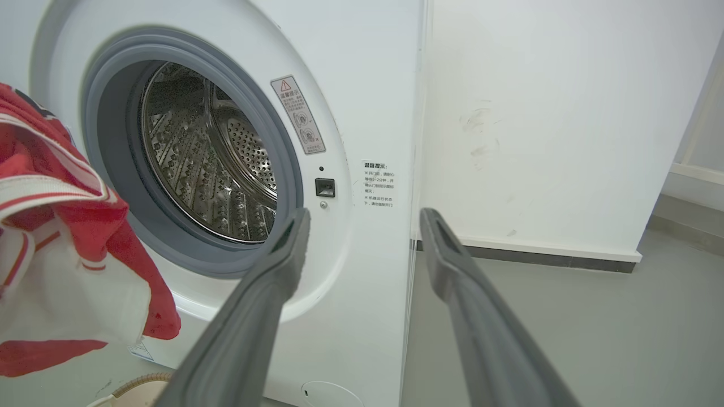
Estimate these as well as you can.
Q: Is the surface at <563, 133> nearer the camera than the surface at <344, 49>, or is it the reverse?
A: The surface at <344, 49>
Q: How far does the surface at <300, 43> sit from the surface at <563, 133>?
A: 0.785 m
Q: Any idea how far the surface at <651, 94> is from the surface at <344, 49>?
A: 0.855 m
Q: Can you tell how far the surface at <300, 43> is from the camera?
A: 0.245 m
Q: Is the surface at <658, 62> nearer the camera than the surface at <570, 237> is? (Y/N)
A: Y
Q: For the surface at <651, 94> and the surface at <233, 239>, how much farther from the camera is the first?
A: 0.131 m
